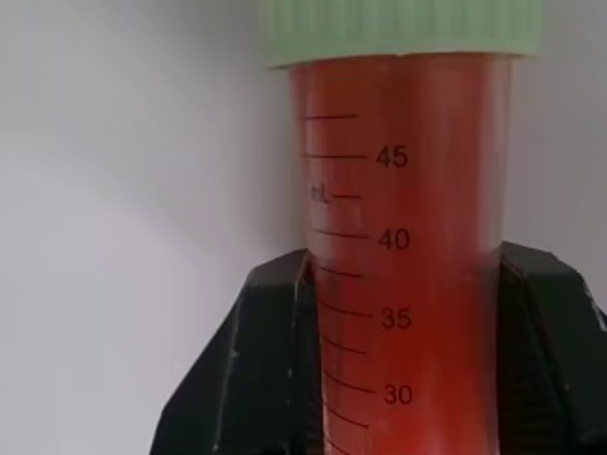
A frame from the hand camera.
What is the depth value of the red tube at pixel (x=401, y=339) (inches)?
Answer: 3.4 inches
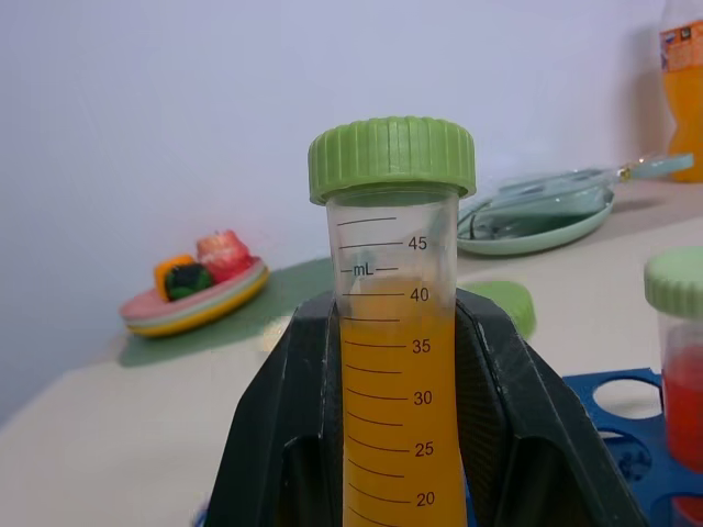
What is the depth value of the upright yellow tube at pixel (x=394, y=361) (inches)?
Answer: 3.2 inches
